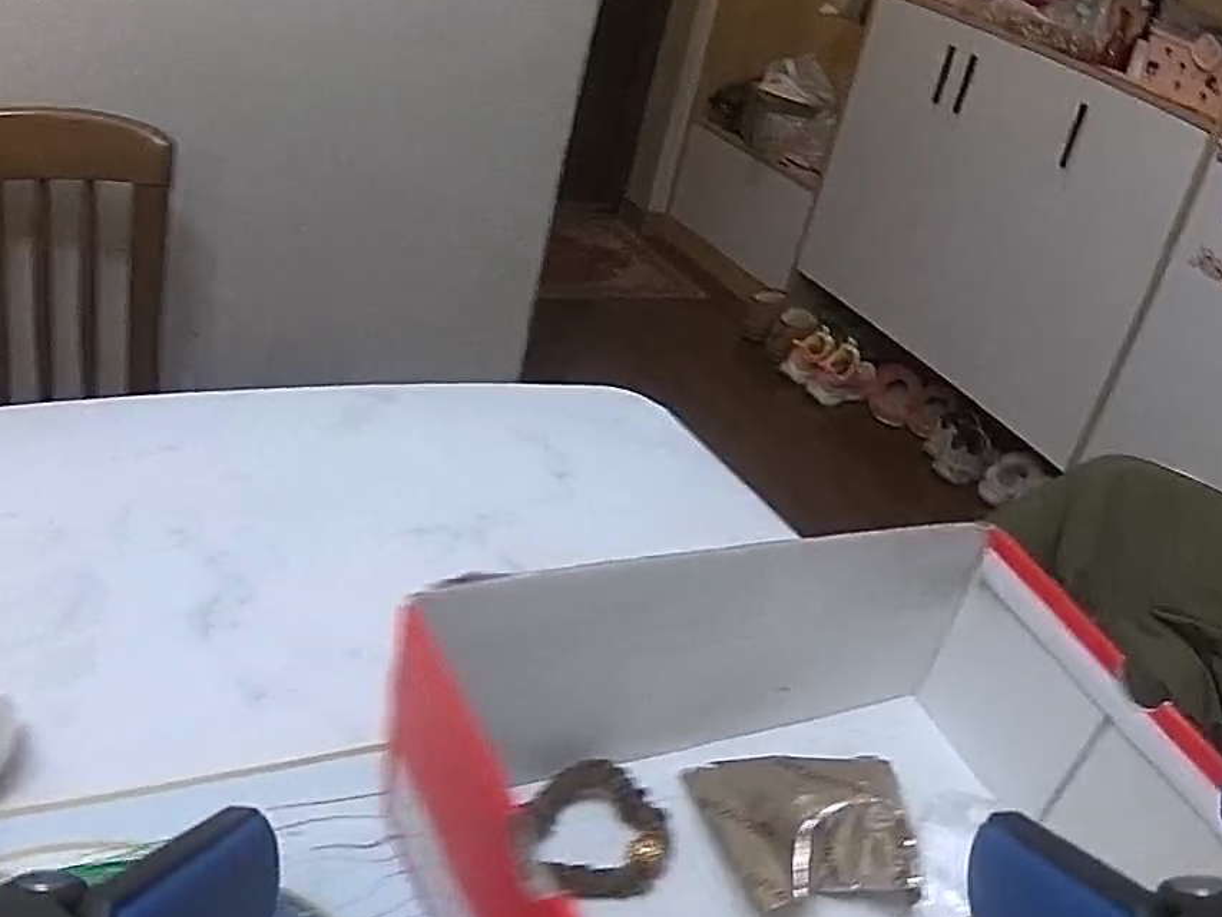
Depth-wise, which is further back, the box seen at (927,651) or the foil packet seen at (800,824)?
A: the foil packet B: the box
Answer:
B
